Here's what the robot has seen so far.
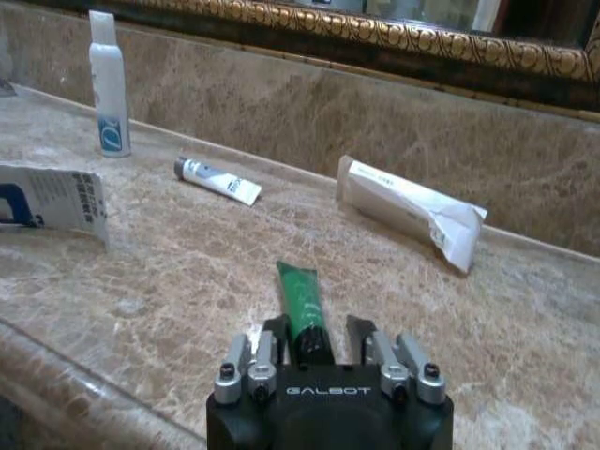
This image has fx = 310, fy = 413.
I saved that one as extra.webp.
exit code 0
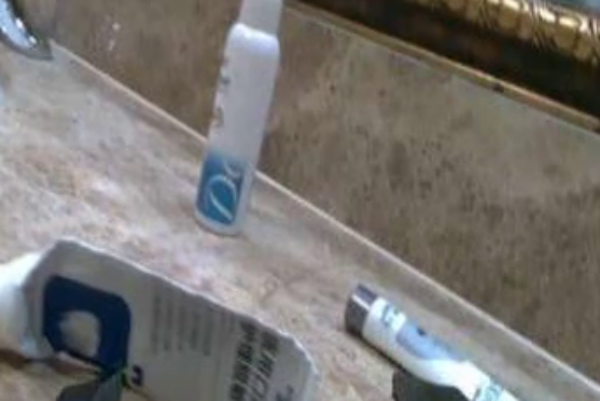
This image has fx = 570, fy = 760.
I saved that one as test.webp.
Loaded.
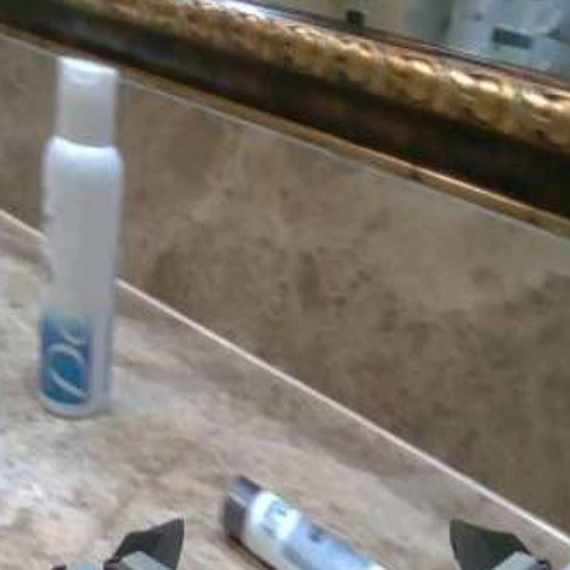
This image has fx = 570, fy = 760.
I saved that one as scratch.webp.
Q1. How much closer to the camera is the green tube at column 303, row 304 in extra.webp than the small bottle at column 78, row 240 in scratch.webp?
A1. 73mm.

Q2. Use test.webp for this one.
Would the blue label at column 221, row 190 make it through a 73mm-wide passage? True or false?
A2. True.

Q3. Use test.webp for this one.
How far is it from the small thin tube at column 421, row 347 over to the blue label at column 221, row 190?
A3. 156mm.

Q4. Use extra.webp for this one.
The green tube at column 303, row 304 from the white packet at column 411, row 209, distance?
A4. 195mm.

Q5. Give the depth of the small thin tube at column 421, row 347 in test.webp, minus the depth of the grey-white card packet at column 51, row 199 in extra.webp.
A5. 58mm.

